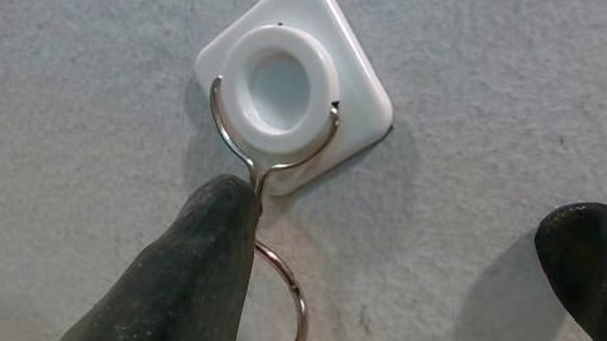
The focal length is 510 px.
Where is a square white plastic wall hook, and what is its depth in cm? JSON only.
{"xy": [292, 59], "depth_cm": 11.3}
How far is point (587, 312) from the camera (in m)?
0.095
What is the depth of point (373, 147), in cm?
11.8
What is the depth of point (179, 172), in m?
0.140
